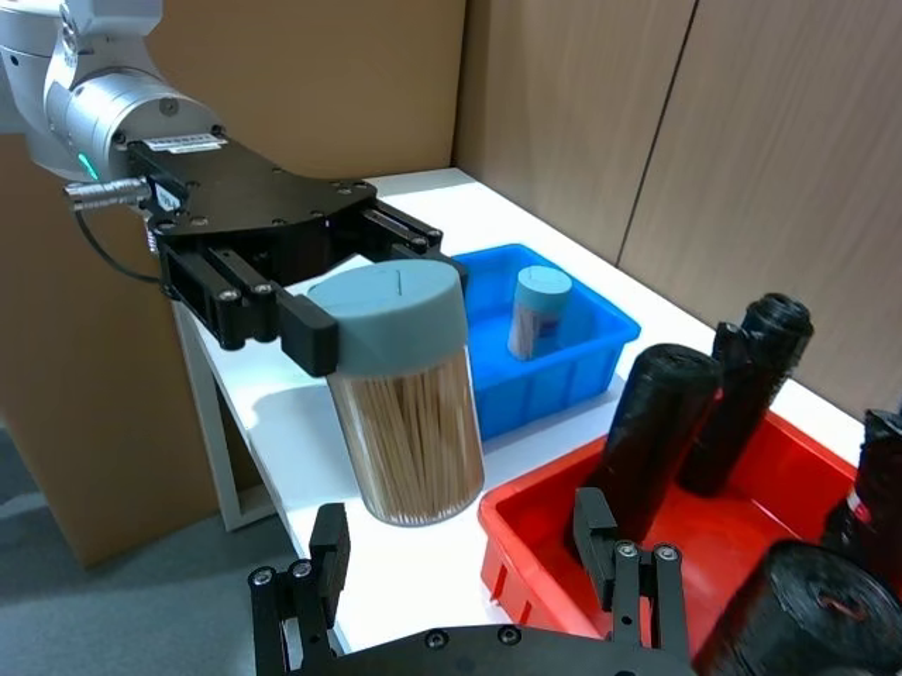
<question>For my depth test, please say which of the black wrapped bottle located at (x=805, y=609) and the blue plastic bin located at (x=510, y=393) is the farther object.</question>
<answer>The blue plastic bin</answer>
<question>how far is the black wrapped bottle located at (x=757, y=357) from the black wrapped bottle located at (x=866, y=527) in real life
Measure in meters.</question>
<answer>Around 0.110 m</answer>
